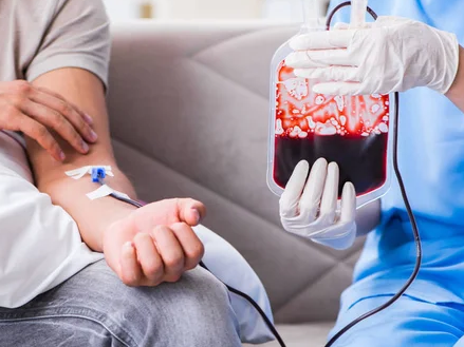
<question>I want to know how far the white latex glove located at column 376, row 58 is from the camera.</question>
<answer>Roughly 1.25 meters from the viewpoint.</answer>
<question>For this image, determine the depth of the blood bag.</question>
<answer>Estimated at 1.32 meters.</answer>
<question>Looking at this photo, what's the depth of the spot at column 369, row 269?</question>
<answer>1.48 meters.</answer>
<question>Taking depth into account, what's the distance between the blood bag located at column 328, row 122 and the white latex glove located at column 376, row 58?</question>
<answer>Estimated: 0.10 meters.</answer>
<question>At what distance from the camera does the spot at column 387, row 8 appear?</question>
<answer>About 1.47 meters.</answer>
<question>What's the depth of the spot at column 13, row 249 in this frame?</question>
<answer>Maybe 1.25 meters.</answer>
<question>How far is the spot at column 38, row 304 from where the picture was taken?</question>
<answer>About 1.28 meters.</answer>
